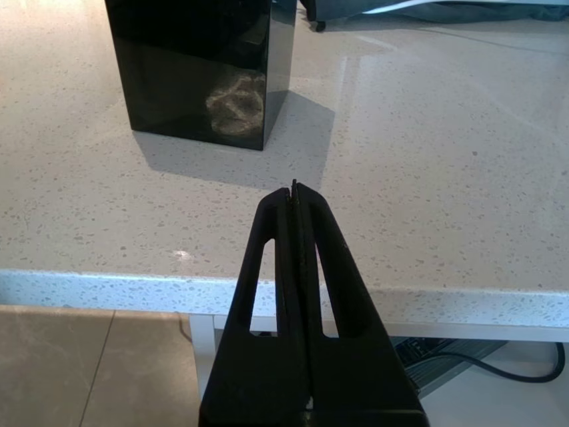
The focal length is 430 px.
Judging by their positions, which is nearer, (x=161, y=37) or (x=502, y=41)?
(x=161, y=37)

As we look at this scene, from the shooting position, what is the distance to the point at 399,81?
0.487 meters

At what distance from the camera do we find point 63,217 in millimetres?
297

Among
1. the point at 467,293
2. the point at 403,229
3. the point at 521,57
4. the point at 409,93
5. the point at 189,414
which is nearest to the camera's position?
the point at 467,293

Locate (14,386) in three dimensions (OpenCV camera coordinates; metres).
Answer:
(-0.707, 0.453, 1.069)

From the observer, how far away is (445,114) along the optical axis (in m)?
0.443

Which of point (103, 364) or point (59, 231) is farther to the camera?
point (103, 364)

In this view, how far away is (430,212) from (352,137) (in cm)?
10.5

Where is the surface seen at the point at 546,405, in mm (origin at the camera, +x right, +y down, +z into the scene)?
(652, 480, 1101)

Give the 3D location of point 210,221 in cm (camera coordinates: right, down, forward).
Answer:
(-5.4, 0.5, 30.7)

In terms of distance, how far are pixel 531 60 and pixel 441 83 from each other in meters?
0.155

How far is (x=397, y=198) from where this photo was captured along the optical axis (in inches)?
13.50

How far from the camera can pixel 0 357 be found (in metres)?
1.117

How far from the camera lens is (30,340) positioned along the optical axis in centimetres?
115.7

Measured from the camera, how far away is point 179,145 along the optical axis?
0.369m

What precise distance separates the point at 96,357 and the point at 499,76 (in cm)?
113.2

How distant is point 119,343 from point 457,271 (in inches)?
43.31

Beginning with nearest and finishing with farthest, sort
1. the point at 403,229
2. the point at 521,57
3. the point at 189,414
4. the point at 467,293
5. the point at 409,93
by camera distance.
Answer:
the point at 467,293
the point at 403,229
the point at 409,93
the point at 521,57
the point at 189,414

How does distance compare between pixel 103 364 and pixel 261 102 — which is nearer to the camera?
pixel 261 102

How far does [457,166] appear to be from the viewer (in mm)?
381

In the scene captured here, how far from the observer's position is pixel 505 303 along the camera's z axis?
291mm

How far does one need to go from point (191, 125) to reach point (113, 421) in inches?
37.78

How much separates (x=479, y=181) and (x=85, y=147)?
333mm
